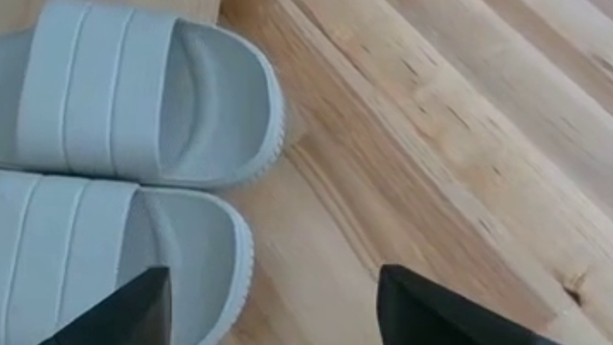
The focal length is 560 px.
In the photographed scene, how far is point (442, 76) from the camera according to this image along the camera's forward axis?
368 mm

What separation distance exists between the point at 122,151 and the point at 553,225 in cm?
24.1

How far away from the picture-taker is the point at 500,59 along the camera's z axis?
1.211ft

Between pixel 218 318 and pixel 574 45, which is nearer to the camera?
pixel 218 318

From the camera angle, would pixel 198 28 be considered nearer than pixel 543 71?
Yes

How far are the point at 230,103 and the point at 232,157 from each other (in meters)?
0.03

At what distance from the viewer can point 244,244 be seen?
0.27m

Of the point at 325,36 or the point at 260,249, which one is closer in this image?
the point at 260,249

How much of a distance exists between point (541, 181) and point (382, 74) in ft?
0.38

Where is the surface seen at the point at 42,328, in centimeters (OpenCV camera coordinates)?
(-12.0, 7.1, 23.6)

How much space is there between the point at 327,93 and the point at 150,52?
133 millimetres

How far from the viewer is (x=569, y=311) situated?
318mm

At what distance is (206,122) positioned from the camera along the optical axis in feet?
0.93

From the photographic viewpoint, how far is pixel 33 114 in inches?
10.25

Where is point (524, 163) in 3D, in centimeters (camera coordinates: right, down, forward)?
(12.5, -0.5, 34.6)

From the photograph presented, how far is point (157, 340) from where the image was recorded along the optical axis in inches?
3.36

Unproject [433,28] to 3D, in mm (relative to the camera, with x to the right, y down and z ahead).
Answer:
(80, -93, 380)

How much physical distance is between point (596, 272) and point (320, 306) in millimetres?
151

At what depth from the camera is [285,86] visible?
37.6cm

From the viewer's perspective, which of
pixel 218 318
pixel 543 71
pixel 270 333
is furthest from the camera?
pixel 543 71

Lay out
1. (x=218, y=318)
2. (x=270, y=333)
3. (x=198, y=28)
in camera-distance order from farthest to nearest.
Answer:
(x=270, y=333) > (x=198, y=28) > (x=218, y=318)

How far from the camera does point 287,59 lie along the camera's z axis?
15.02 inches

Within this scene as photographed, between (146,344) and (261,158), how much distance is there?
0.673 feet
